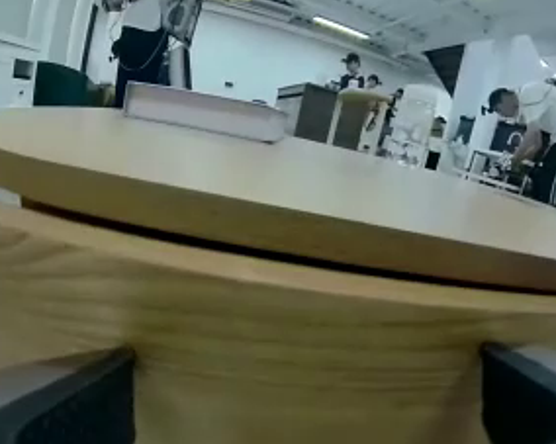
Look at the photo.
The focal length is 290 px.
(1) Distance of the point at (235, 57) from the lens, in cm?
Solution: Somewhere near 505.7 cm.
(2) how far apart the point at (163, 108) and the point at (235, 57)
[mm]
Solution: It's about 5640 mm.
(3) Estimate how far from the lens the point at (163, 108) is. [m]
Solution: Maybe 0.290 m.
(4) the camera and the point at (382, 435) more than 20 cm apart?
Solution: no
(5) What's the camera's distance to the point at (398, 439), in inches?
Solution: It's roughly 4.4 in from the lens.
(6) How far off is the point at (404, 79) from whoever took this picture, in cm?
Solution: 530.7 cm from the camera.
